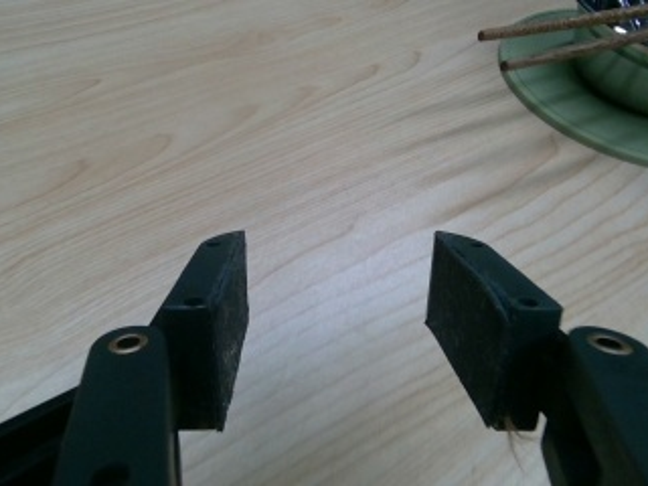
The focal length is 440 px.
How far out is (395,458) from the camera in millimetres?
179

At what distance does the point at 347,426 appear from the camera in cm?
18.1

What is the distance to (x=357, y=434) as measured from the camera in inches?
7.08

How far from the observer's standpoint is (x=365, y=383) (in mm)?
199

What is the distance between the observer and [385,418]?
0.626 feet

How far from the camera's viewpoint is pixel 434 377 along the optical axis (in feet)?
0.713

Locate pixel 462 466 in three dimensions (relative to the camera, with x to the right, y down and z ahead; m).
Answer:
(0.058, 0.094, 0.188)

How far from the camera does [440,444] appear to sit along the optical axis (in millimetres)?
192

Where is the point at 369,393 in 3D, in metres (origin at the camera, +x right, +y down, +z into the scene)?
(0.020, 0.067, 0.196)

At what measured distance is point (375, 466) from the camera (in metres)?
0.173

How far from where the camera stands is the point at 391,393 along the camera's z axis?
201 mm
